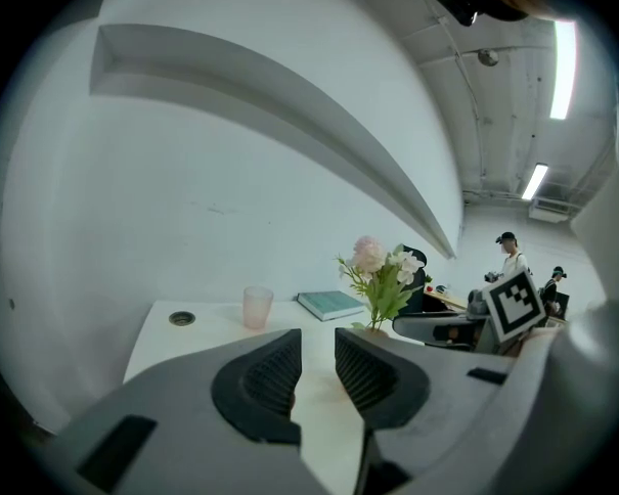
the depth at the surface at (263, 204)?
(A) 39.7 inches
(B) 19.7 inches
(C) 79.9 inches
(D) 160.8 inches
B
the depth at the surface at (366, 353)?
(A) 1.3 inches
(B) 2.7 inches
B
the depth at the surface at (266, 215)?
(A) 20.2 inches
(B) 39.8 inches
A
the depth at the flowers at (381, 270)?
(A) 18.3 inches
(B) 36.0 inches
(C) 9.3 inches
C
